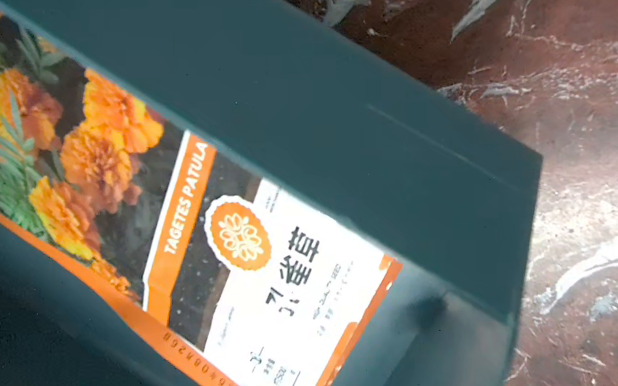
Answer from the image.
### The point at column 41, row 292 closer than 30 cm to the lens? True or false?
true

### distance camera the point at column 202, row 191
Roughly is fine.
~16 cm

### The point at column 307, row 300 to the point at column 291, row 159, how far? Roughly is fine.
~8 cm

### Estimate the camera's range to the point at column 393, row 347. Roughly is fine.
~15 cm

### What is the true 3D distance from the point at column 393, row 347 to the point at column 41, row 292? Roughly is fine.
~16 cm

### What's the depth to the point at column 37, row 274? Roughly is fine.
~24 cm

### Quick one: depth of the point at column 291, row 159? Roughly is fine.
~8 cm

### Can you estimate how far the point at column 202, row 191 is from the point at column 265, row 283? Roughly is fine.
~3 cm

